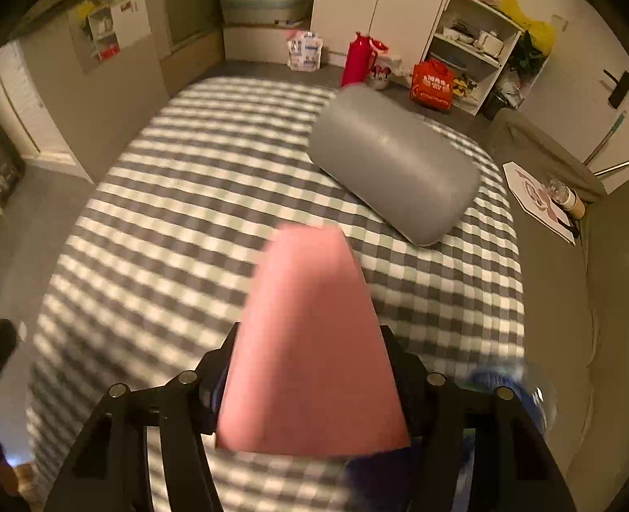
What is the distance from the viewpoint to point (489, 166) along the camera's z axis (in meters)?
0.226

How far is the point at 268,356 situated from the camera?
75 millimetres

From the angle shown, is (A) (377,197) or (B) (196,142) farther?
(B) (196,142)

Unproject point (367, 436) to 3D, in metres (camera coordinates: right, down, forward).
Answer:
(0.016, 0.054, 0.061)

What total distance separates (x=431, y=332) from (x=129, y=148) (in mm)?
306

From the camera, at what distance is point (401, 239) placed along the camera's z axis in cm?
17.0

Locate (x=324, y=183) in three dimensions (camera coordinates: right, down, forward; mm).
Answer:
(7, -54, 183)

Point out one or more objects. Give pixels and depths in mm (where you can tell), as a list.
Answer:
- cup [312,340]: 78 mm
- grey cylinder [394,164]: 126 mm
- blue bottle [513,381]

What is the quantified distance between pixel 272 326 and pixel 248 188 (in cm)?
12.4

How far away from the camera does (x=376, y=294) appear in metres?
0.152

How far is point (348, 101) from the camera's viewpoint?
12.9cm

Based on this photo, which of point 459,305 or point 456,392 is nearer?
point 456,392

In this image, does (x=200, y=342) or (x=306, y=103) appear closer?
(x=200, y=342)

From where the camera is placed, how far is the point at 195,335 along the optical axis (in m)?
0.130

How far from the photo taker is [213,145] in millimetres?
192

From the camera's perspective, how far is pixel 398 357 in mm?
86

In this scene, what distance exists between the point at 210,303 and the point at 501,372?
0.206 m

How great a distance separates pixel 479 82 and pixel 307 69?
118.6cm
